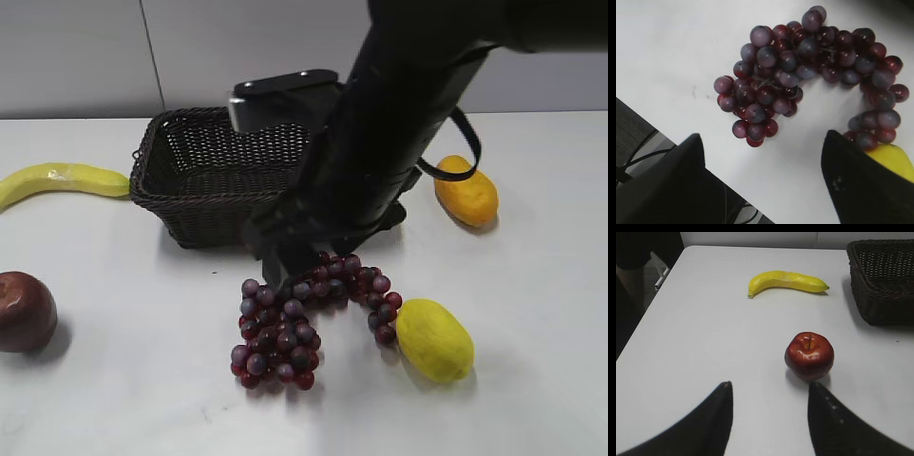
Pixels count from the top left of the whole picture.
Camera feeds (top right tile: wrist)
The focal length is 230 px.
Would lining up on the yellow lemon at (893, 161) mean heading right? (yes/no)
Yes.

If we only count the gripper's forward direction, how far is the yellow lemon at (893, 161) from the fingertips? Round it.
5 centimeters.

